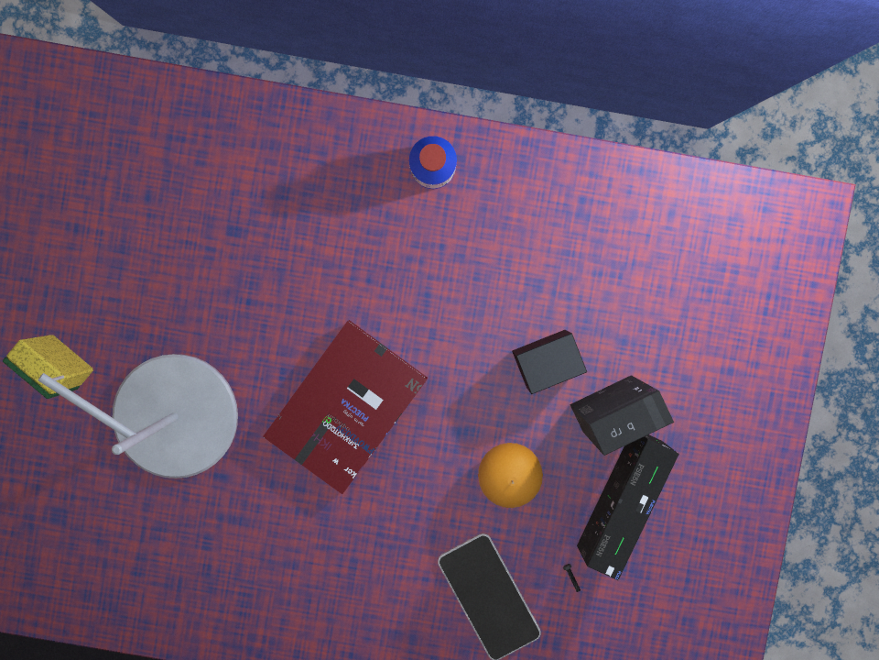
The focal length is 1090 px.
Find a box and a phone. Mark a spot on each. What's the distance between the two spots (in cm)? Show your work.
Box: at (621, 413), depth ~ 119.4 cm
Phone: at (489, 597), depth ~ 137.4 cm
Offset across the image ~ 27.9 cm
Depth offset = 137.4 - 119.4 = 18.0 cm
Total distance = sqrt(offset across the image**2 + depth offset**2) = sqrt(27.9**2 + 18.0**2) = 33.2 cm
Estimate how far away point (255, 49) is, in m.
2.249
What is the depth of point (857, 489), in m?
2.307
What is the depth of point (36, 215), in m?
1.353
